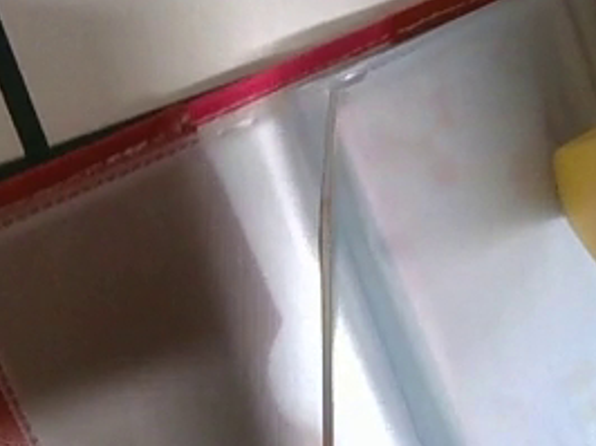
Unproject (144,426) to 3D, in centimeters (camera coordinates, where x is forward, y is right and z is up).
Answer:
(14.5, -2.5, -3.3)

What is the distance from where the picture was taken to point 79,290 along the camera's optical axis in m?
0.14

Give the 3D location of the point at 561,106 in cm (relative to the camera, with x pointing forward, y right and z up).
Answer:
(17.1, 5.1, 2.3)

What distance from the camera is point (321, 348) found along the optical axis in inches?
6.15

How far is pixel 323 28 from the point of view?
0.16m

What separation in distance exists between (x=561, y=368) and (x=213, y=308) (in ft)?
0.24

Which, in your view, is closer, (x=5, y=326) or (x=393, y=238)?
(x=5, y=326)

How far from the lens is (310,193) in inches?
6.03

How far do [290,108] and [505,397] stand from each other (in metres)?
0.07

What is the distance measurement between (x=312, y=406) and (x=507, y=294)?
4.4 cm

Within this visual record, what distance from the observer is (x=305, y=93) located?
15.3 cm

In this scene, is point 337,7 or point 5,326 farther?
point 337,7

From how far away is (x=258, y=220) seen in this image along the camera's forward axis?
0.15 m

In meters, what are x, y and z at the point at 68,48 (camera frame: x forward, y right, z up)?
(0.142, -0.037, 0.028)

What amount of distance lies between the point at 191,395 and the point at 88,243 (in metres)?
0.03

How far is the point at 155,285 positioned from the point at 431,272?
0.166 feet

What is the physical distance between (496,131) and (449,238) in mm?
22

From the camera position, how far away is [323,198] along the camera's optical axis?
0.504 ft

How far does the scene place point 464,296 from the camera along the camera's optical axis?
0.17 meters

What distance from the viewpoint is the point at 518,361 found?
0.17 m
